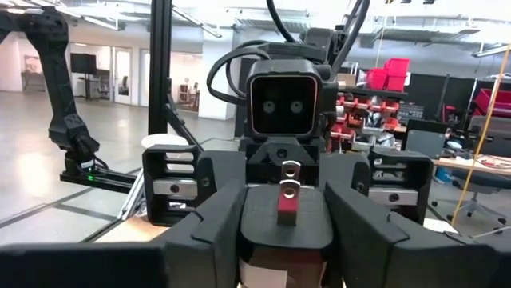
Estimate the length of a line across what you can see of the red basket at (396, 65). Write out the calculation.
True size: about 16.4 cm
Edge pixels: (385, 66), (408, 67)
Apparent size = sqrt((408 - 385)^2 + (67 - 66)^2) = 23 px
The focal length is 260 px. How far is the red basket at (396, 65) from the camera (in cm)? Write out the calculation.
Depth = focal length * true size / apparent size = 260 * 16.4 / 23 = 185.4 cm
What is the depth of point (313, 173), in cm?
16.4
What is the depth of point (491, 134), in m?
2.65
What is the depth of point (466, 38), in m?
4.47
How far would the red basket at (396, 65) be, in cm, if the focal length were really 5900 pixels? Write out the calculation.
Depth = focal length * true size / apparent size = 5900 * 16.4 / 23 = 4207.0 cm
